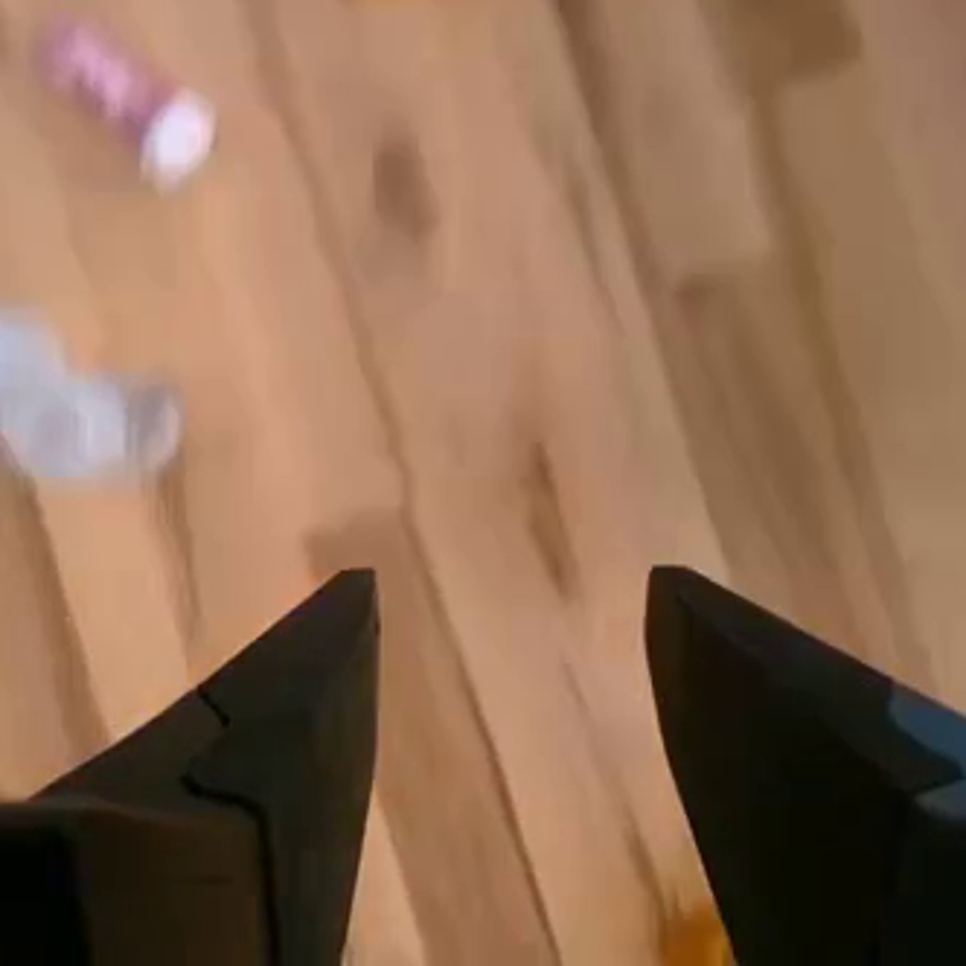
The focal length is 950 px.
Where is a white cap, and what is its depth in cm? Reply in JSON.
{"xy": [181, 132], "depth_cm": 31.0}
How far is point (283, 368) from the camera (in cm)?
32.1
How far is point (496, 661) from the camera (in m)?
0.315
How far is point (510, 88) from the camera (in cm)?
30.8
